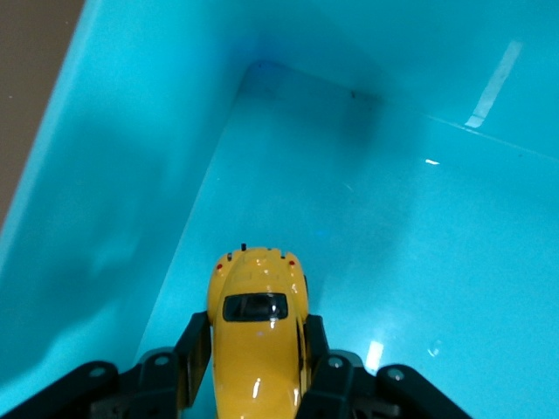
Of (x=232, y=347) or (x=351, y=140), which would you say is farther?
(x=351, y=140)

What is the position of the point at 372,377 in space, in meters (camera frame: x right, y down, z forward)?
(0.031, 0.056, 0.113)

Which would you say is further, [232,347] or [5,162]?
[5,162]

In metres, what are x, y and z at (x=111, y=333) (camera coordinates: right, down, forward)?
(-0.081, 0.058, 0.160)

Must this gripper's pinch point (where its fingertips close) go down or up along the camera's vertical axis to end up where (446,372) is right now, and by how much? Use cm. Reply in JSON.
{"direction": "down", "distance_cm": 2.2}

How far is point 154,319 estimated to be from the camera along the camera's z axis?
0.628ft

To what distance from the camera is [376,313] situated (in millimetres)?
175

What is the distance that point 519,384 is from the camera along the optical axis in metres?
0.166

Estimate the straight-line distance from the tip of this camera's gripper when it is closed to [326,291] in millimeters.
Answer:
41

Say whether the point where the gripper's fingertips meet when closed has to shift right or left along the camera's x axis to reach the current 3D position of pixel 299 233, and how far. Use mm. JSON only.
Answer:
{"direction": "right", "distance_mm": 20}

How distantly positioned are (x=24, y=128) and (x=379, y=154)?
0.703ft

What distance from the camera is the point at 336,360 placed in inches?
4.53

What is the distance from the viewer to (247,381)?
132 millimetres

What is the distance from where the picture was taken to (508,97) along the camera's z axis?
5.60 inches

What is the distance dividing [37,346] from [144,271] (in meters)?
0.056

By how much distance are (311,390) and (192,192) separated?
0.122m

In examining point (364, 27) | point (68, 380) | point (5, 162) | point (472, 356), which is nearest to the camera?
point (68, 380)

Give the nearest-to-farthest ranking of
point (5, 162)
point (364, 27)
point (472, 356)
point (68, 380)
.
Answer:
point (68, 380) → point (364, 27) → point (472, 356) → point (5, 162)

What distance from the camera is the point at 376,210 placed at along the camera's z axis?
0.177m

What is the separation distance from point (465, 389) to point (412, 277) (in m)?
0.062

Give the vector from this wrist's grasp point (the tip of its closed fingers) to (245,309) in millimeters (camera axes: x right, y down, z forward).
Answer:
(-4, -20, -27)

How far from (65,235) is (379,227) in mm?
139

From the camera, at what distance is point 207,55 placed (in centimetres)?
14.8

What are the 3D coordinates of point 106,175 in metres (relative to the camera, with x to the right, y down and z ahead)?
(-0.061, -0.012, 0.117)

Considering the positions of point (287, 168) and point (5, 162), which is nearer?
point (287, 168)

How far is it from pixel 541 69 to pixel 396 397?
0.125 meters

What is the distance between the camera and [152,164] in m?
0.140
